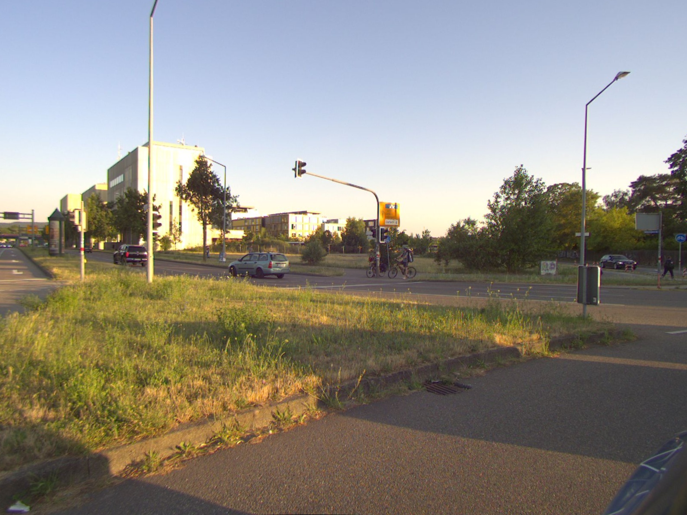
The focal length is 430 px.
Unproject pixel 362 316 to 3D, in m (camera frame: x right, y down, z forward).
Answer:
(0.34, 1.07, 8.04)

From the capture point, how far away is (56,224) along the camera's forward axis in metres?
44.1

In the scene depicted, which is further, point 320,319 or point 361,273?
point 361,273

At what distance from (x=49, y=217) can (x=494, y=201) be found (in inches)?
1743

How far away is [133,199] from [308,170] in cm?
5348

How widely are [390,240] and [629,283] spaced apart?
15122 millimetres

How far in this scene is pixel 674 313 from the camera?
37.6 feet

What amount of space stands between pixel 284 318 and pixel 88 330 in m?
3.30

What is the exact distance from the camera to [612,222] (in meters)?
69.0

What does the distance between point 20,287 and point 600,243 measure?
250 feet

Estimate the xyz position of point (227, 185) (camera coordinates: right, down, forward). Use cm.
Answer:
(-1238, -741, 4471)

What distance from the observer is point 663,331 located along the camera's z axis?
865cm

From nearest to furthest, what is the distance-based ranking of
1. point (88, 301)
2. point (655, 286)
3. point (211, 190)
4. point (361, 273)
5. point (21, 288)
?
point (88, 301)
point (21, 288)
point (655, 286)
point (361, 273)
point (211, 190)

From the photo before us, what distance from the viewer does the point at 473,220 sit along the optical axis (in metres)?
32.3

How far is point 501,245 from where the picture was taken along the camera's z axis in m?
32.6

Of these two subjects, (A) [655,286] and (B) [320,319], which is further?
(A) [655,286]

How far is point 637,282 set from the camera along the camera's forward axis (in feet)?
76.6

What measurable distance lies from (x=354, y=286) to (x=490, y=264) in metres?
18.3

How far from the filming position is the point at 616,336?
26.1 ft

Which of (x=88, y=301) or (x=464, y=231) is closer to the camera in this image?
(x=88, y=301)

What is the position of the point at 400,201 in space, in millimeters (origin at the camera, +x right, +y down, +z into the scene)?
(3628, -3452, 27802)

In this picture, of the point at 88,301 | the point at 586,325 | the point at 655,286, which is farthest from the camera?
the point at 655,286

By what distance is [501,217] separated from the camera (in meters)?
32.2
